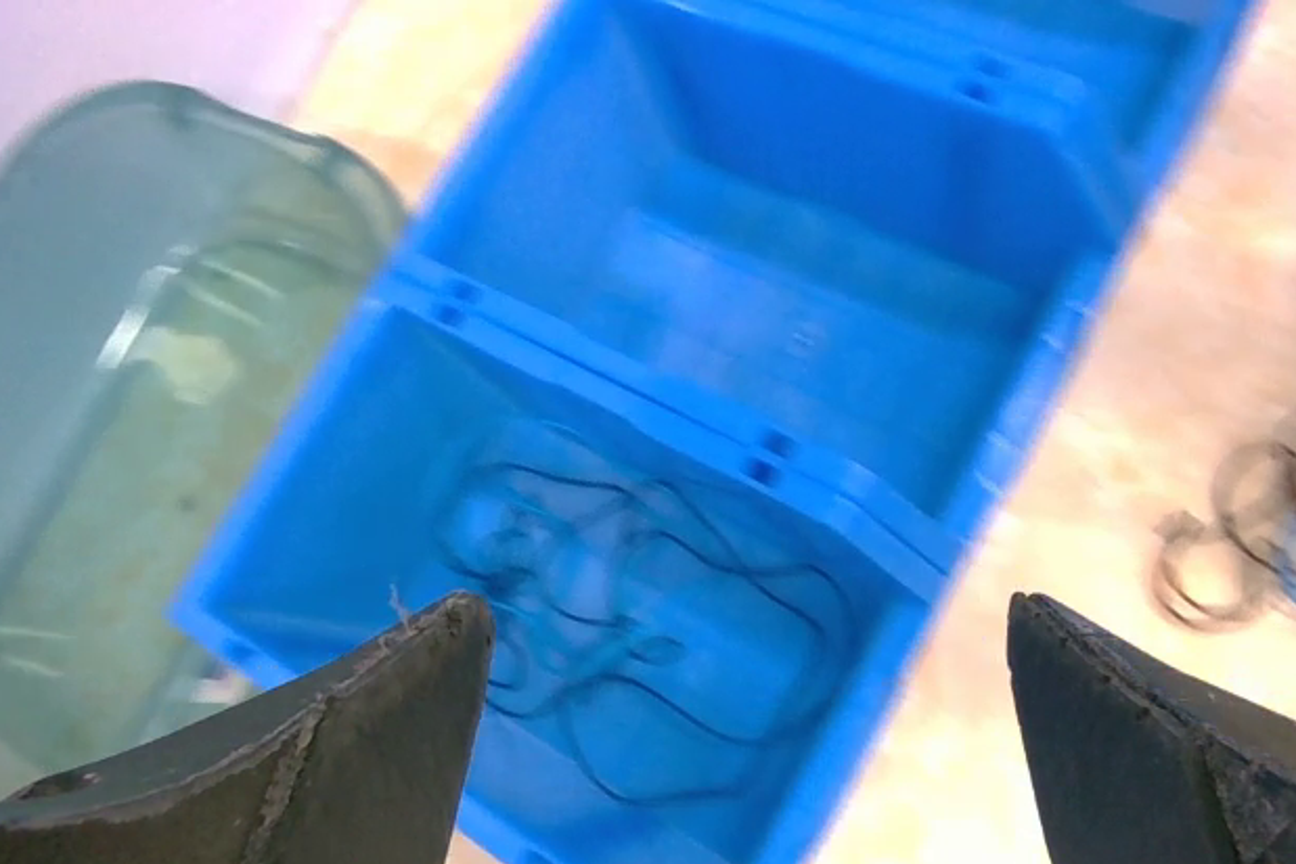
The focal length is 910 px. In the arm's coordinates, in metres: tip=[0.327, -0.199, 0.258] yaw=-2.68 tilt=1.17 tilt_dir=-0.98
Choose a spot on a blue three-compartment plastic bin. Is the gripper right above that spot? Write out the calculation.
Blue three-compartment plastic bin: pixel (666, 419)
Where the gripper would land: (893, 699)
Error right in the image ≈ -0.063 m
Error up in the image ≈ 0.088 m
Image right, in the arm's axes = (cos(yaw), sin(yaw)) = (cos(-2.68), sin(-2.68)) = (-0.895, -0.445)
Image up, in the arm's axes = (-sin(yaw), cos(yaw)) = (0.445, -0.895)
Move = error right · image right + error up · image up = -0.063 · (-0.895, -0.445) + 0.088 · (0.445, -0.895) = (0.096, -0.051) m
Goal = tip + move = (0.327, -0.199) + (0.096, -0.051) = (0.423, -0.250) m
Length of the move = √(0.096² + (-0.051)²) = 0.109 m
Lined up (within 0.02 m)? 0.109 ≥ 0.02, so no
